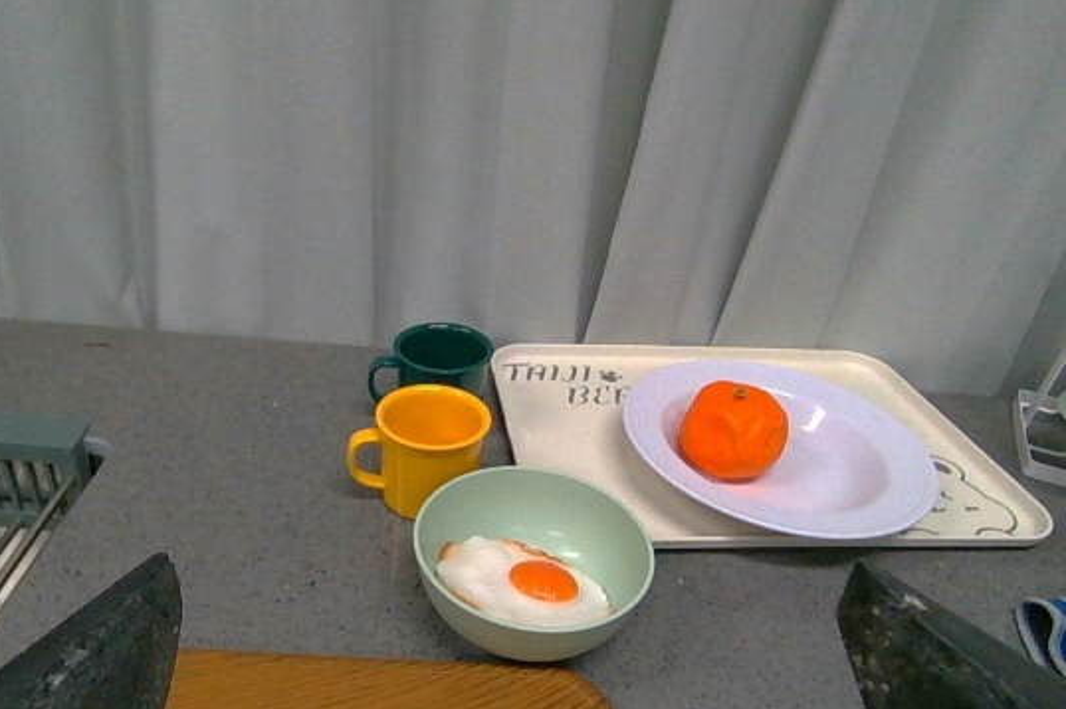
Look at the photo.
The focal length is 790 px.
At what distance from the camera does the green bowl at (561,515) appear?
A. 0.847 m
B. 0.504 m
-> B
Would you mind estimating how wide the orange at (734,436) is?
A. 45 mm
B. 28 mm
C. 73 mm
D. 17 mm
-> C
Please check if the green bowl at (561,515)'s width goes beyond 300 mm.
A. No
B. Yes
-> A
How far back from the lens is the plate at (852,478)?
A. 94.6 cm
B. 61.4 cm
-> B
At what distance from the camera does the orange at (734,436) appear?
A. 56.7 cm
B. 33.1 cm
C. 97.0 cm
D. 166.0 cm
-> A
